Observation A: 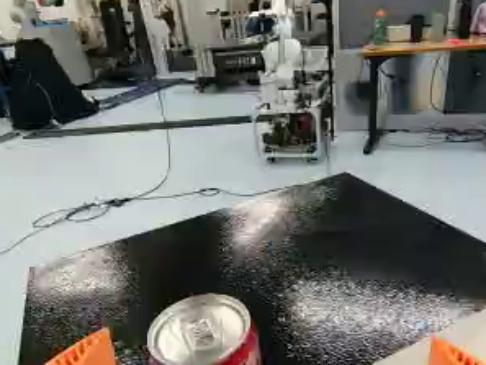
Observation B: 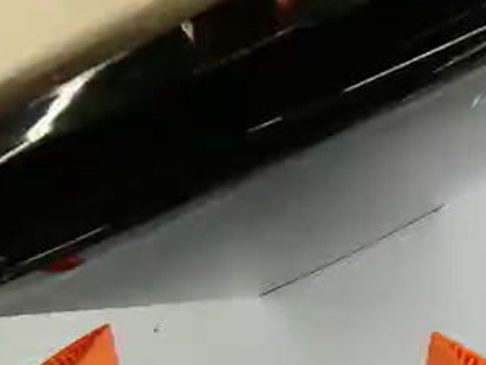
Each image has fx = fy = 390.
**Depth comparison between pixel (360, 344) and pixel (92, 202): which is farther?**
Pixel (360, 344)

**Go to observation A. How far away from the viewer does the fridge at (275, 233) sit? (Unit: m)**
0.49 meters

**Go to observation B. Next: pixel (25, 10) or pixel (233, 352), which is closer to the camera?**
Pixel (25, 10)

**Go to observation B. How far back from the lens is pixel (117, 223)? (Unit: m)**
0.12 meters

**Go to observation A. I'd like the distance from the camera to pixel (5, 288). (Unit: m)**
1.93 meters

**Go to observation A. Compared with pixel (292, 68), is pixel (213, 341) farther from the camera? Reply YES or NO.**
NO

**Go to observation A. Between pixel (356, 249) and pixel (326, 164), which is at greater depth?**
Pixel (326, 164)

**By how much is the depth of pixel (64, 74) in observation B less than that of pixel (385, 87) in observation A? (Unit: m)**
3.30 meters

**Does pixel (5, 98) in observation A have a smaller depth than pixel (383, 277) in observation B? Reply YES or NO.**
NO

